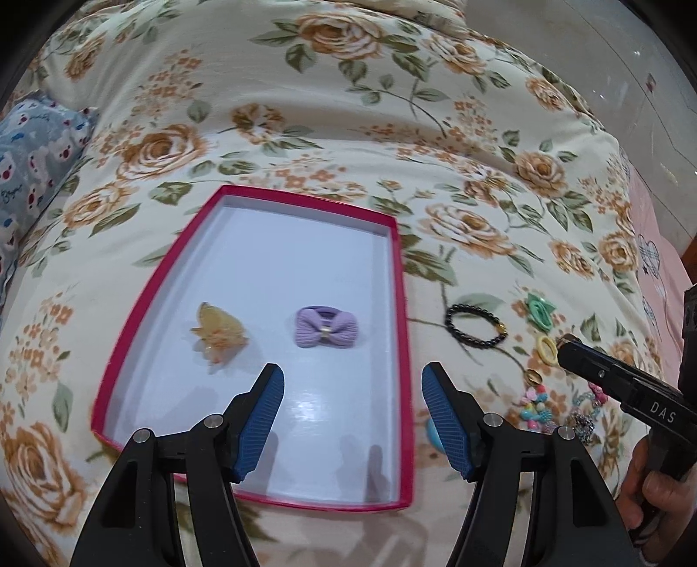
Compared with the yellow-orange hair clip at pixel column 218, row 336, is the rose-print blanket at pixel column 305, row 87 closer to the camera? (Y/N)
=> N.
how far away is the shallow red-edged box at pixel column 399, row 305 from the camera in this shot
=> 22.8 cm.
Which object has the greater depth, the spot at pixel column 494, row 182 or the spot at pixel column 313, row 346?
=> The spot at pixel column 494, row 182.
please estimate depth for the spot at pixel column 394, row 443
=> 16.8 cm.
